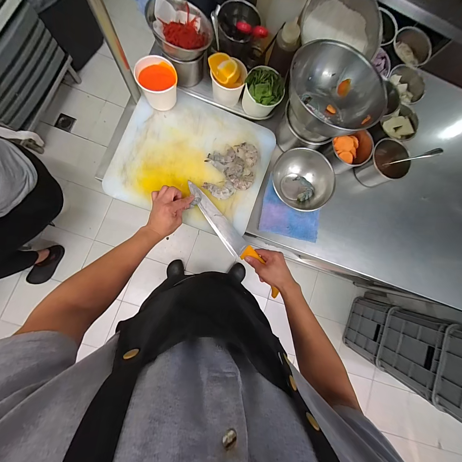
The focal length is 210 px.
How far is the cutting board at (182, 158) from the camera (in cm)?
55.4
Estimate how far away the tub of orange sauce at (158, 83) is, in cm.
52.8
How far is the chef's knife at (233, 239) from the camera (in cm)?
54.1
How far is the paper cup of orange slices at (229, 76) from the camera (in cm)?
55.9
